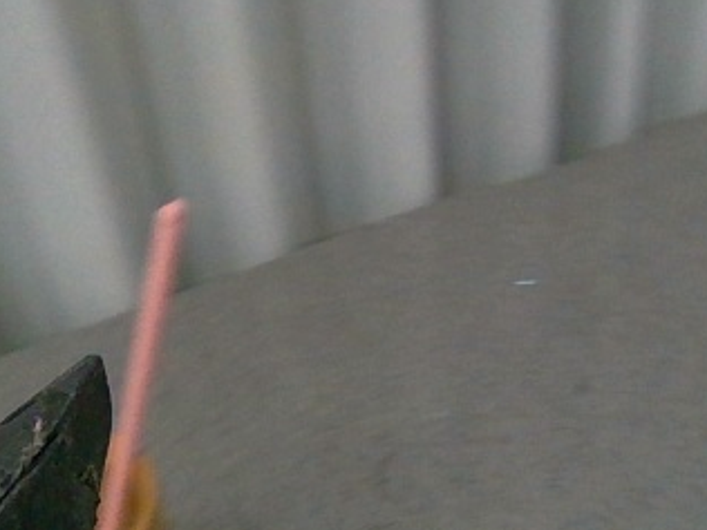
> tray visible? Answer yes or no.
no
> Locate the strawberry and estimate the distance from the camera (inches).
no strawberry visible
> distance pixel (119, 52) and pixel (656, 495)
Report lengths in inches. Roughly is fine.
17 inches
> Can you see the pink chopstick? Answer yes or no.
yes
